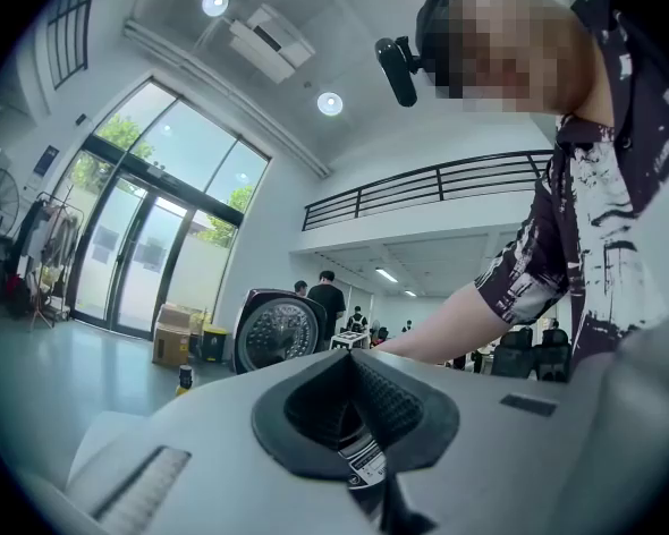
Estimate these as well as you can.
Subtracting the depth of pixel <429, 160> from that of pixel <287, 245> gives 4.4 feet.
Pixel <247, 272> is at a depth of 10.5 feet.
Along the camera's viewing axis, pixel <267, 226> is 11.6 feet out.
Of pixel <471, 212> and pixel <237, 159>, the more distant from the viewpoint is pixel <237, 159>.
The distance separating pixel <247, 272> and pixel <471, 212> is roughly 12.5 feet.
